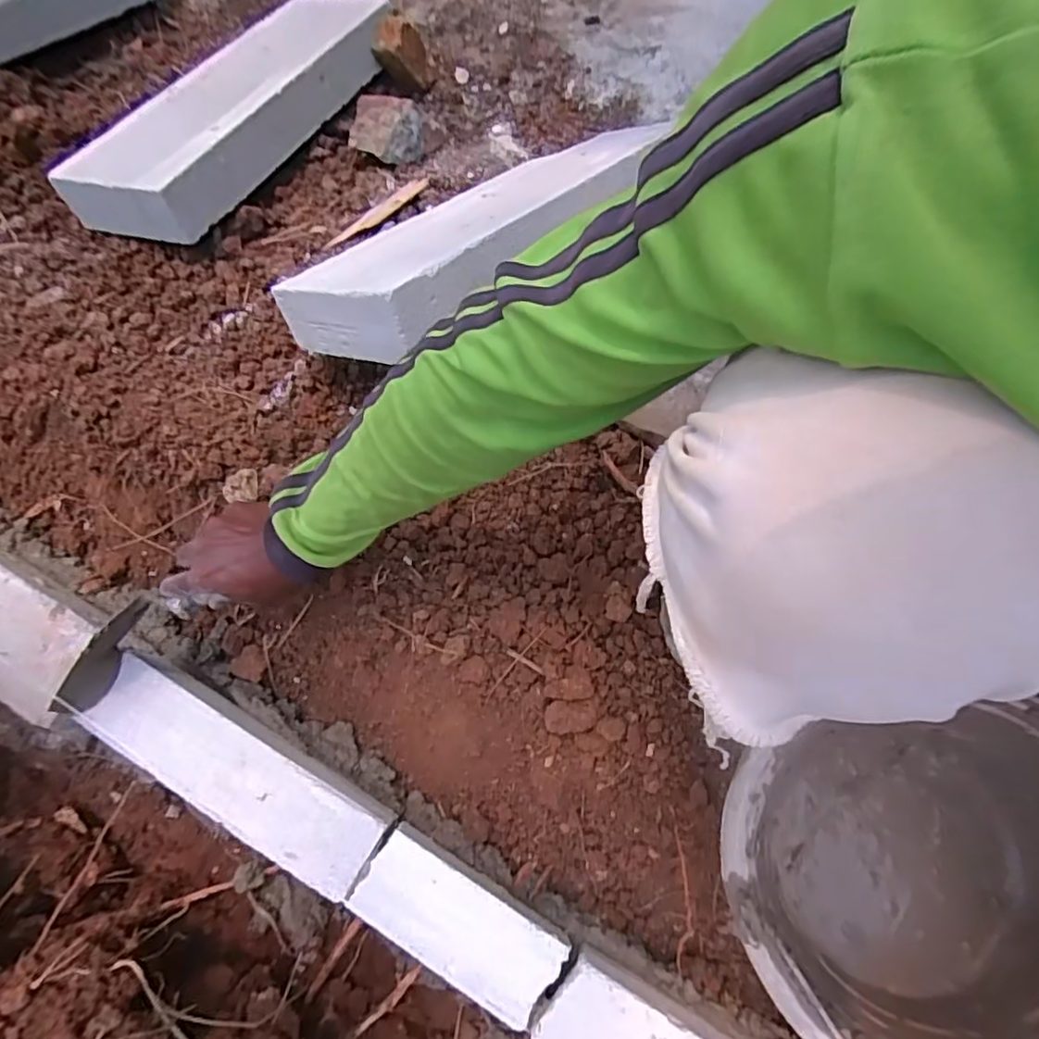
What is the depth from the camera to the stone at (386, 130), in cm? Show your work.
Opposite edges: (348, 131), (423, 131)
Actual size across the view ~ 11.8 cm
Size in the image = 423 - 348 = 75 px
Focal length ~ 580 px
Depth = focal length * actual size / size in the image = 580 * 11.8 / 75 = 91.3 cm
